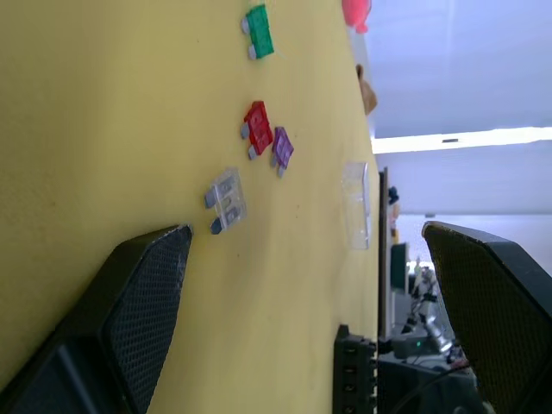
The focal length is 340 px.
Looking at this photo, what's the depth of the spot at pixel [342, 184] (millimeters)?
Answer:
~337 mm
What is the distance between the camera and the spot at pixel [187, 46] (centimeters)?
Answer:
~10.6 cm
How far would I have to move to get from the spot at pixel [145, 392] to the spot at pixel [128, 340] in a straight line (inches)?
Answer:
~0.6 in
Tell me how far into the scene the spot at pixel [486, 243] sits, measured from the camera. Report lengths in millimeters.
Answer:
~73 mm
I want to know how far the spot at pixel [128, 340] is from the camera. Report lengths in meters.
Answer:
~0.061 m
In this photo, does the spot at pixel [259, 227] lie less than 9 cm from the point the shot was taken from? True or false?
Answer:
false
